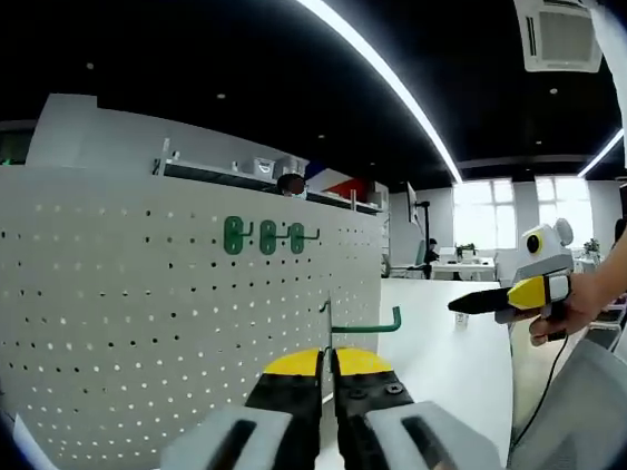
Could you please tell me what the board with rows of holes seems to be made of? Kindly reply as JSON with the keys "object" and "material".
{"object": "board with rows of holes", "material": "seems to be painted metal"}
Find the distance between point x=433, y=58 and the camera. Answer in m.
~1.70 m.
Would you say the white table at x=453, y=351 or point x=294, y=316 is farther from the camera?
The white table at x=453, y=351.
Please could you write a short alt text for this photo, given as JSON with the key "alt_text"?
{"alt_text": "Gripper's view of a perforated board with green hooks, with a hand holding a similar device at the right in a room with a dark ceiling"}
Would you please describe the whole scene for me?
The view looks past a gripper with black and yellow fingertips towards a pale perforated board with green hooks on it, beside a white tabletop. On the right, a person's hand holds another gripper-like device in black, yellow and white. Behind them is a room with a dark ceiling, bright strip lights, desks and sunlit windows.
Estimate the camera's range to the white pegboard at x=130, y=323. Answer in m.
~0.17 m.
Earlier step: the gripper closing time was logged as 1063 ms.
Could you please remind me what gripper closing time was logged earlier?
1063 ms
